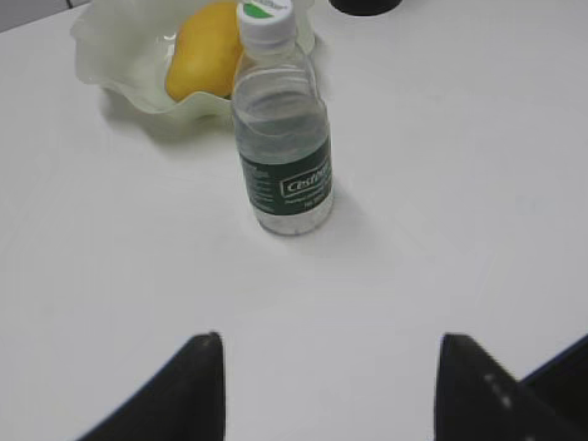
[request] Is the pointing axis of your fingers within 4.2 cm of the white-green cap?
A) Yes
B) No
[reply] B
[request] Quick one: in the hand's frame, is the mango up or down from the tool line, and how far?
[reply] 1.4 cm up
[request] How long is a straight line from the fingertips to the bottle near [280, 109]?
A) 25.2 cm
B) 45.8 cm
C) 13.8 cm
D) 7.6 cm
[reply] A
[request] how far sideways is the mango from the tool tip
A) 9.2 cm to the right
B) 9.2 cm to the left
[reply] B
